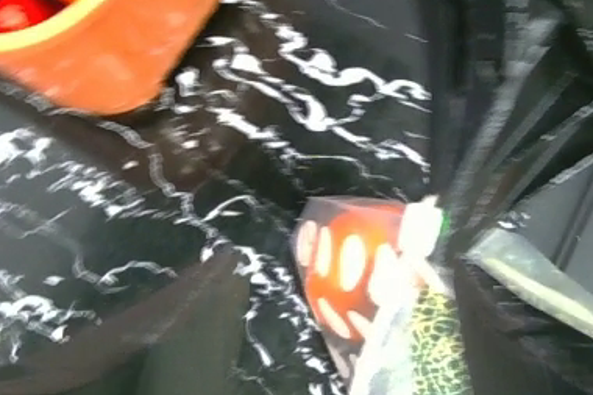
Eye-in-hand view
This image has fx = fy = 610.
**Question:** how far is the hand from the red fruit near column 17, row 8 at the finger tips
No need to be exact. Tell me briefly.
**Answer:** 38 centimeters, roughly.

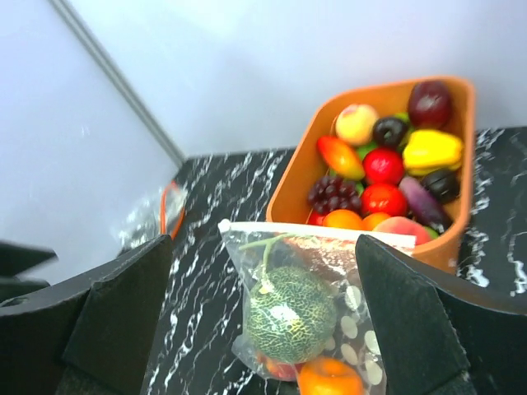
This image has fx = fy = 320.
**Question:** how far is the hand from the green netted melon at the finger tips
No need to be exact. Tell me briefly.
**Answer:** 26 centimeters, roughly.

